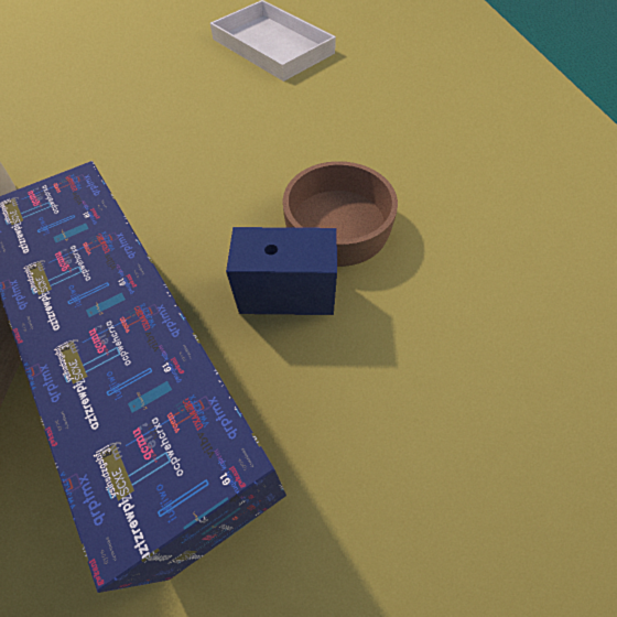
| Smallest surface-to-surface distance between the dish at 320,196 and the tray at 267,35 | 172 millimetres |
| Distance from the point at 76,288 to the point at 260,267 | 99 millimetres |
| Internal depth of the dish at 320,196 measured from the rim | 26 millimetres |
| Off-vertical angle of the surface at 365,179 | 1 degree |
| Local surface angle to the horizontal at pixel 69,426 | 0 degrees |
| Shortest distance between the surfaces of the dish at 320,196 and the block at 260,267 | 5 millimetres |
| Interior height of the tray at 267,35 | 16 millimetres |
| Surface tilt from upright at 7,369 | 0 degrees |
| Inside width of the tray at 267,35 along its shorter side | 76 millimetres |
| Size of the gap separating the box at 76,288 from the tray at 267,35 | 253 millimetres |
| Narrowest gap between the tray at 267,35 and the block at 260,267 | 256 millimetres |
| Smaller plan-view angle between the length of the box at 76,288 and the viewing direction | 33 degrees |
